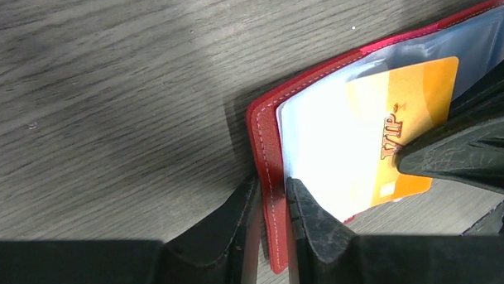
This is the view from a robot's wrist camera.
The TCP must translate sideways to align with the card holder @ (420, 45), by 0.066 m right.
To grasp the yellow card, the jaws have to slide right.
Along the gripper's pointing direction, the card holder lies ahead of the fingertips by 0.049 m.
